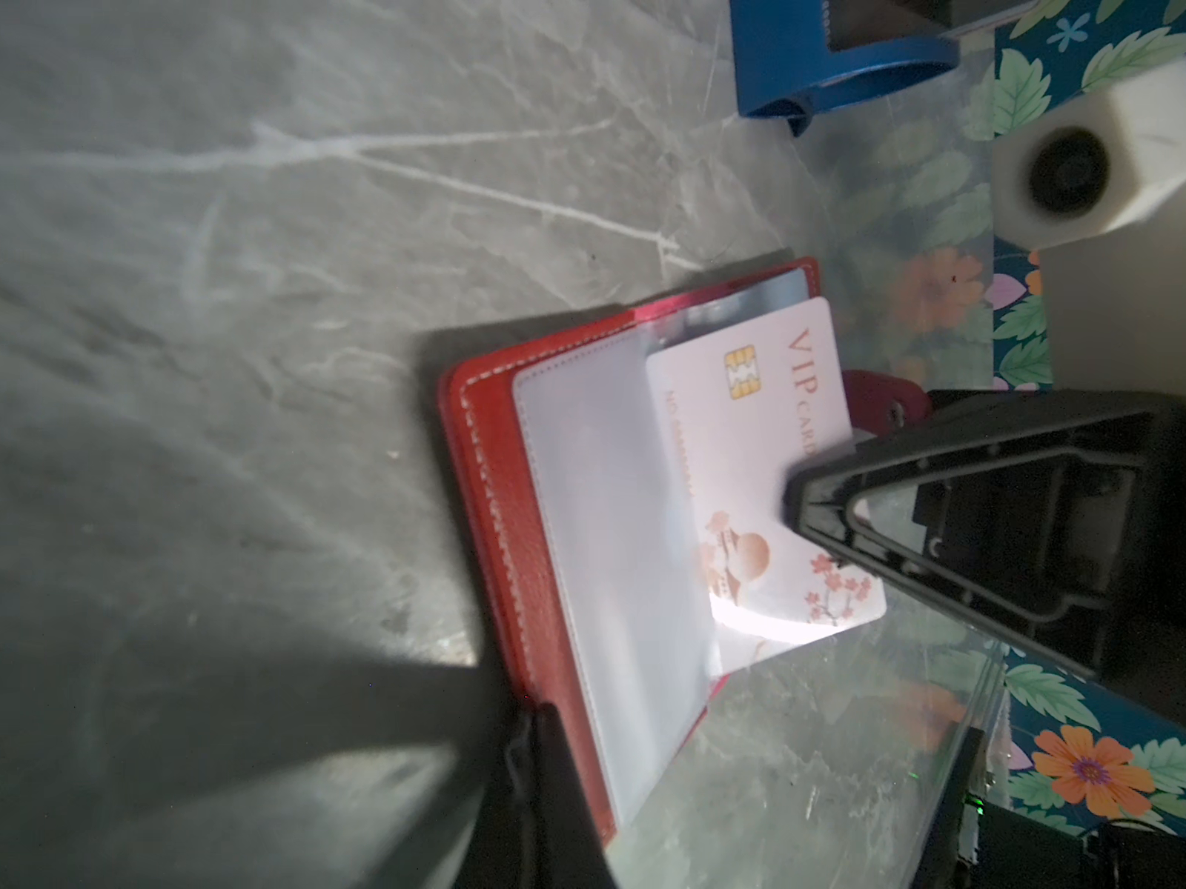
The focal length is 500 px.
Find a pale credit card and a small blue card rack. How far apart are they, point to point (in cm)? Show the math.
Pale credit card: pixel (740, 431), depth ≈ 12.5 cm
Small blue card rack: pixel (840, 70), depth ≈ 13.8 cm
Offset across the image ≈ 10.0 cm
Depth offset = 13.8 - 12.5 = 1.3 cm
Straight-line distance = √(offset across the image² + depth offset²) = √(10.0² + 1.3²) = 10.1 cm
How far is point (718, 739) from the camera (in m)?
0.149
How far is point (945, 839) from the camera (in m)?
0.346
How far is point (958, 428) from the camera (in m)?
0.126
